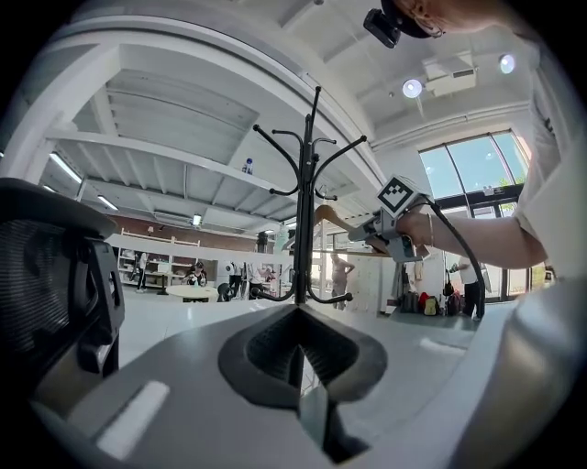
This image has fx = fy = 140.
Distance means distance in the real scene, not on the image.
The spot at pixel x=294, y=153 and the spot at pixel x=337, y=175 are 0.9 m apart.
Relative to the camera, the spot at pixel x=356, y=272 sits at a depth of 3.5 m.
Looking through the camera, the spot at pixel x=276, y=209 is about 1.2 m away.
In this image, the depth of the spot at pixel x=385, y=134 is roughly 3.2 m.
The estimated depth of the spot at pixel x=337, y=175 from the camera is 2.2 m.
